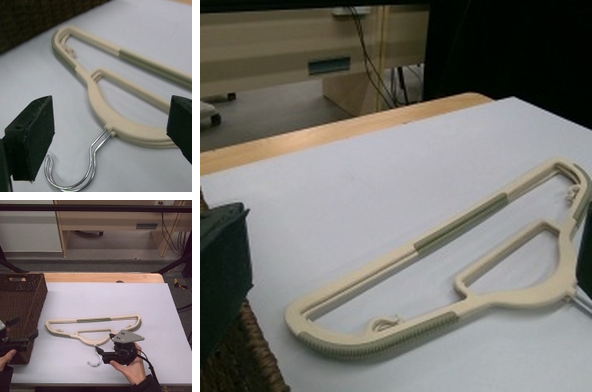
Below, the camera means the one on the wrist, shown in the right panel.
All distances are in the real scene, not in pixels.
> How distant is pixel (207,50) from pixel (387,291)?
132.5 cm
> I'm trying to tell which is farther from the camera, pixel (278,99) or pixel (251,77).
pixel (278,99)
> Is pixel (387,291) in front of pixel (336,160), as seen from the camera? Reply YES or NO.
YES
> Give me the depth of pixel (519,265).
35.1 cm
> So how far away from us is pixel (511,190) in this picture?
44.9 cm
